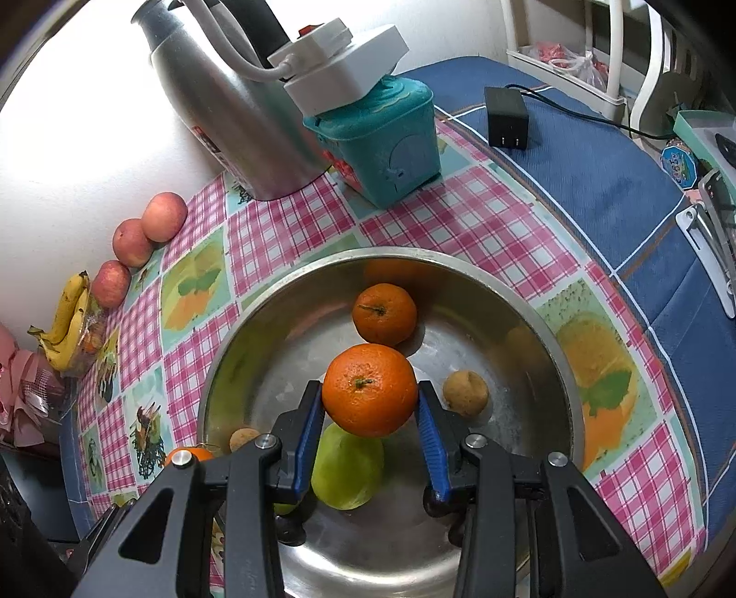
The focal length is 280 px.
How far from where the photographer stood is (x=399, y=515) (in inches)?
5.49

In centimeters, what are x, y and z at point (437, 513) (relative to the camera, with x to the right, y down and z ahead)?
(3.8, 10.4, 12.0)

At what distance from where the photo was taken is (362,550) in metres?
0.136

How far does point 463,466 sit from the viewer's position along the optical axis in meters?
0.070

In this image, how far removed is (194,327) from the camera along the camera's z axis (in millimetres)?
244

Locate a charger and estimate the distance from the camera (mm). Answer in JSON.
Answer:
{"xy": [506, 117], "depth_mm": 175}

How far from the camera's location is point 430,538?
12.8cm

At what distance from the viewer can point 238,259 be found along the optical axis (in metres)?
0.253

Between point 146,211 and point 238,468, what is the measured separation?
407 mm

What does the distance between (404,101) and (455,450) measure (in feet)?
0.616

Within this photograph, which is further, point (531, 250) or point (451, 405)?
point (531, 250)

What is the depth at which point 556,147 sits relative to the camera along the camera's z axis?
189 mm

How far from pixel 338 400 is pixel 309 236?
0.557 ft

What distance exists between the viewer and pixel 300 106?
145mm

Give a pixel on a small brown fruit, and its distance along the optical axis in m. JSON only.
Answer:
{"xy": [466, 393], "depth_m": 0.133}

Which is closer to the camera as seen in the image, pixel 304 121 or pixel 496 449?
pixel 496 449

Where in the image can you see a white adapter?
(341, 64)

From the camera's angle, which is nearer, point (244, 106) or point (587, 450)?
point (587, 450)

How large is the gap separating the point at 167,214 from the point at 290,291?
280 mm

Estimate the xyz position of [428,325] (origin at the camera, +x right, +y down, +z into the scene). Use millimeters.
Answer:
(38, 5, 171)
